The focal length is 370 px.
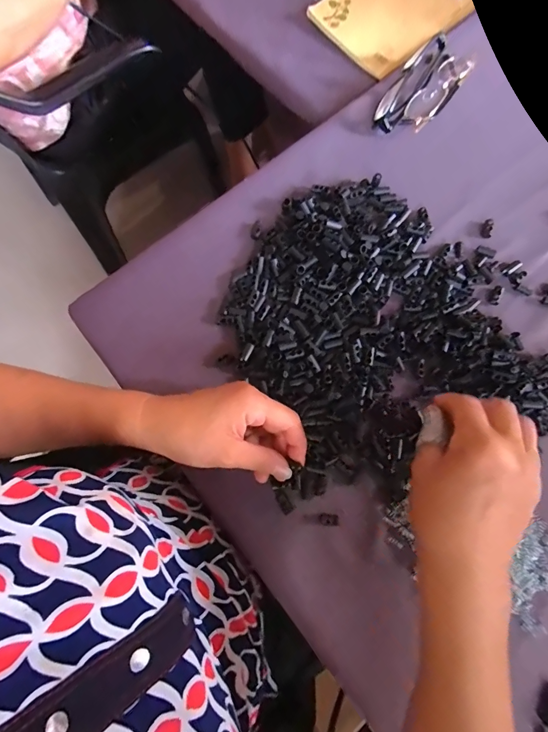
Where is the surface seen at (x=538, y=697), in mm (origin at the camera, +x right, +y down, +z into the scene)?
(217, 273, 301)

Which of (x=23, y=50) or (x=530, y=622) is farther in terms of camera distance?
(x=23, y=50)

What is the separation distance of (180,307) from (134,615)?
25.7cm

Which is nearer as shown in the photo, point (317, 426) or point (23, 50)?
point (317, 426)

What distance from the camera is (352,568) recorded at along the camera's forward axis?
320 millimetres

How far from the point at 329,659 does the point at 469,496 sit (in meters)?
0.19

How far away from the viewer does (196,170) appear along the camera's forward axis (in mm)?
855

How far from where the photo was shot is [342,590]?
0.32m

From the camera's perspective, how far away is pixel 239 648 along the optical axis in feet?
0.97

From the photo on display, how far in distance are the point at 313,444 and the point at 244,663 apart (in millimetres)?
183

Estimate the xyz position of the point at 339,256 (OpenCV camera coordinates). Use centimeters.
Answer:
(6.4, -10.8, 36.1)

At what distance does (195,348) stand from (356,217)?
0.697ft

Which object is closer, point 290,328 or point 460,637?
point 460,637

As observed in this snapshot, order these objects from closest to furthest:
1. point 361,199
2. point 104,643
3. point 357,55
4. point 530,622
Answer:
point 104,643 → point 530,622 → point 361,199 → point 357,55

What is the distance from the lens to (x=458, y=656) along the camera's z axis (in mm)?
204

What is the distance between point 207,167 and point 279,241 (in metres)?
0.62

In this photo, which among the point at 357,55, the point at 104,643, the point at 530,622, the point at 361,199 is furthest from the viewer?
the point at 357,55

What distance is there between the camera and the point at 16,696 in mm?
161

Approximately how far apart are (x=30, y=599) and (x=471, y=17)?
0.74 metres

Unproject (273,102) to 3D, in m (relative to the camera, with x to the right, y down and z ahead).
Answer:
(-0.001, -0.581, 0.805)

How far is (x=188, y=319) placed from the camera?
36.7cm

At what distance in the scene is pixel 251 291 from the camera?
371 mm

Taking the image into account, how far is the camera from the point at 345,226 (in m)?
0.37
